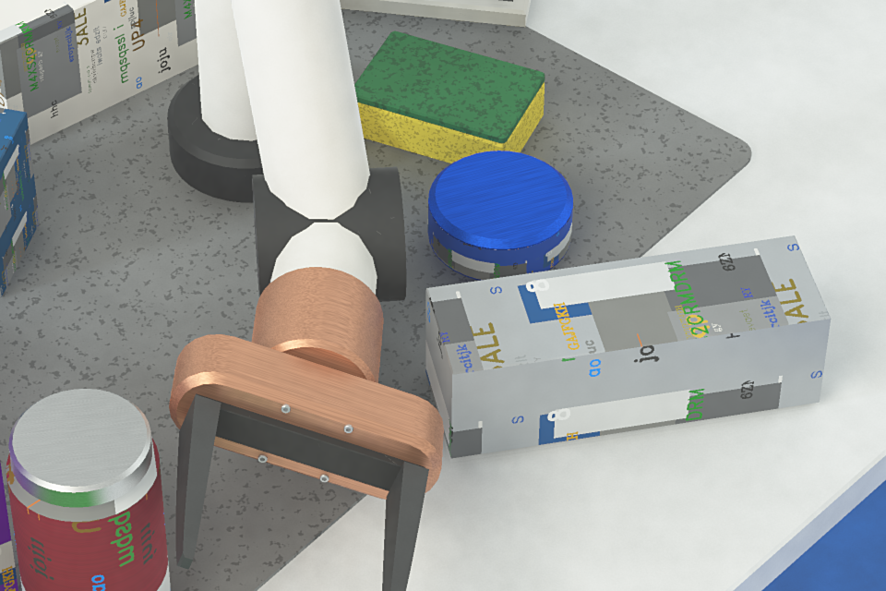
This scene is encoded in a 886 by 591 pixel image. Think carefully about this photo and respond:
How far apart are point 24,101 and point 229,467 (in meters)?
0.300

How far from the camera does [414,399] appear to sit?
5.123ft

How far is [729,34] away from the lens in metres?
1.921

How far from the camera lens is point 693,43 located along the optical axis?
75.35 inches

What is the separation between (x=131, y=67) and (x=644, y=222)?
33.3 centimetres

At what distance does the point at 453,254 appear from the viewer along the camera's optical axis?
5.721ft

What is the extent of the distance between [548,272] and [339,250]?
0.394 feet

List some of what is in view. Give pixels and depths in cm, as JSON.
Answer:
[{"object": "can", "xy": [499, 215], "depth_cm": 174.1}, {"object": "jar", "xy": [87, 496], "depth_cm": 146.0}]

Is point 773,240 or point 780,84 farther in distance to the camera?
point 780,84

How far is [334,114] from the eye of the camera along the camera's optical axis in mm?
1625

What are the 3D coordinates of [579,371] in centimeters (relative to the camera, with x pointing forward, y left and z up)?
(162.4, -7.4, -4.1)

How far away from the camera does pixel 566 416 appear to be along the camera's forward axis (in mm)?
1646

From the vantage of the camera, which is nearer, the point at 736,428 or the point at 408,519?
the point at 408,519

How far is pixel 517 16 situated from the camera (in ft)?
6.275

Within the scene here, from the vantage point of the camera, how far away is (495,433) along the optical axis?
64.71 inches

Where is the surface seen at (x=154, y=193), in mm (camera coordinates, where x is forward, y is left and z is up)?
(1805, 174, 61)

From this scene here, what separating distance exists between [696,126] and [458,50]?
0.154 meters

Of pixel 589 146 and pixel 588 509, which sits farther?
pixel 589 146
